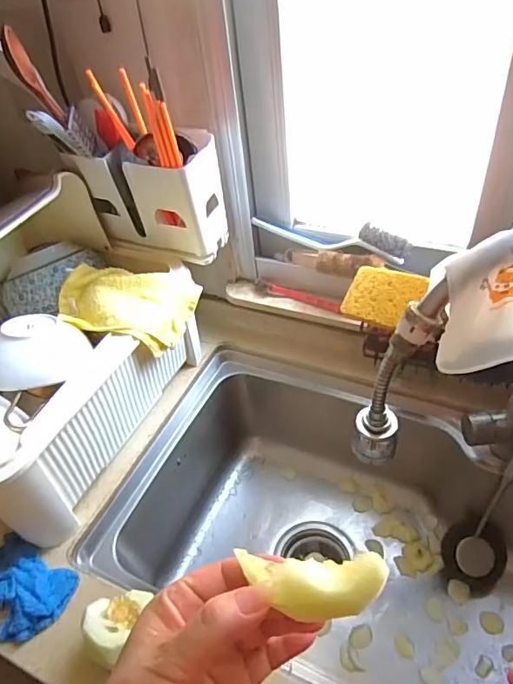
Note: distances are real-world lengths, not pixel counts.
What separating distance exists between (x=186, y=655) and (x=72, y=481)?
445 millimetres

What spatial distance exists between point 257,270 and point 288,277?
59 millimetres

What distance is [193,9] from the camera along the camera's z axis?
1.949ft

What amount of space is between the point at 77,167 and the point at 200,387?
388 mm

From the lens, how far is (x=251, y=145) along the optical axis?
74.4cm

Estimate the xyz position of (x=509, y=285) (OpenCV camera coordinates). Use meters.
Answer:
(0.221, -0.049, 0.428)

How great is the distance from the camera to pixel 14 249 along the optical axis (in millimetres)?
757

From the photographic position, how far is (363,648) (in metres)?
0.714

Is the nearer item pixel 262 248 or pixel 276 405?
pixel 262 248

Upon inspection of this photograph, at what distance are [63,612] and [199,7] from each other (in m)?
0.735

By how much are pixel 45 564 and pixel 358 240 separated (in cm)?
61.8

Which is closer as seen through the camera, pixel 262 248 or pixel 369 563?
pixel 369 563

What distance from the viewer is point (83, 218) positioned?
0.817 meters

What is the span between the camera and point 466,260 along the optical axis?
1.320 ft

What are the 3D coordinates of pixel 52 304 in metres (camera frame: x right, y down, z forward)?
(-0.297, -0.055, 0.715)

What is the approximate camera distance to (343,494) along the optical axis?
0.909m

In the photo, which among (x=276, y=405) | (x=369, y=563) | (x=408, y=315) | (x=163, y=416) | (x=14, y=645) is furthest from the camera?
(x=276, y=405)

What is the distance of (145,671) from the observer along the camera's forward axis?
219mm

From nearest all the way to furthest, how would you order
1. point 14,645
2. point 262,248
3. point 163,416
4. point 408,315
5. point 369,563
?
1. point 369,563
2. point 408,315
3. point 14,645
4. point 163,416
5. point 262,248

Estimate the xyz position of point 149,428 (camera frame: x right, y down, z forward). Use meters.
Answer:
(-0.164, 0.132, 0.748)

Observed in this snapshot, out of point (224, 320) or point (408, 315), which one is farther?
point (224, 320)

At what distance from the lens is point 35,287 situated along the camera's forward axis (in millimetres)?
709

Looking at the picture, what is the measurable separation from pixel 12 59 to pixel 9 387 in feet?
1.186
